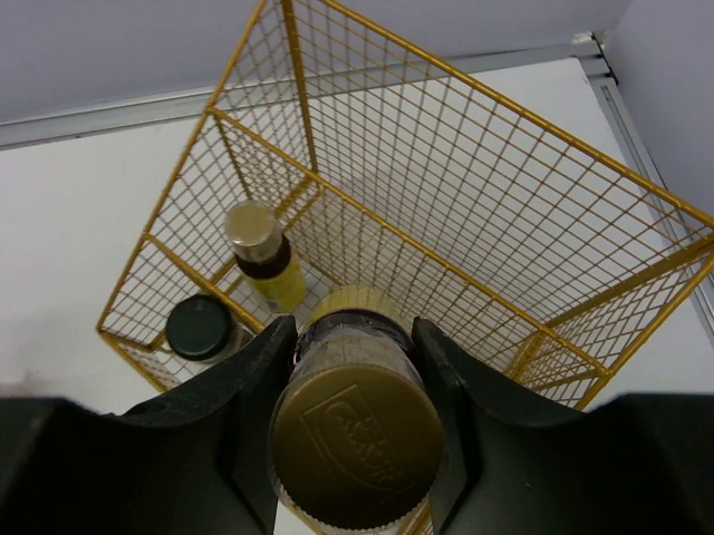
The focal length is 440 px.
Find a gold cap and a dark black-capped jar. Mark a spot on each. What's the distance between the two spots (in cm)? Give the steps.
Gold cap: at (355, 446), depth: about 7.9 cm
Dark black-capped jar: at (199, 327), depth: about 26.5 cm
Offset across the image: about 9.3 cm
Depth offset = 26.5 - 7.9 = 18.6 cm
Distance = sqrt(offset across the image^2 + depth offset^2) = sqrt(9.3^2 + 18.6^2) = 20.8 cm
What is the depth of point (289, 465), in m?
0.079
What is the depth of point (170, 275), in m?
0.431
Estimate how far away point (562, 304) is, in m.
0.411
